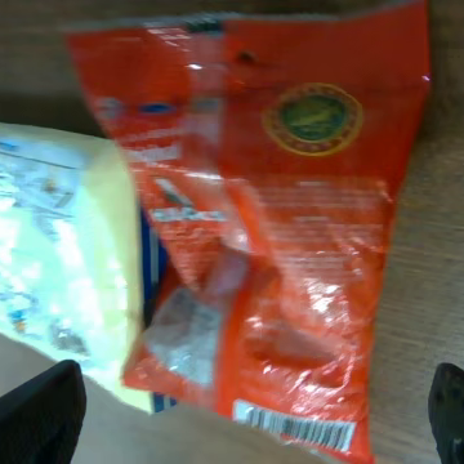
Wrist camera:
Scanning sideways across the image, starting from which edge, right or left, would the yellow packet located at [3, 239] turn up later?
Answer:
right
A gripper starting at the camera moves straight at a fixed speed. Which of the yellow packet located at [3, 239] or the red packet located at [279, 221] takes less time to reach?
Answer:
the red packet
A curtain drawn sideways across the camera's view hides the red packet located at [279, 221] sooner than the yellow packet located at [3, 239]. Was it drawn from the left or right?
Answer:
right
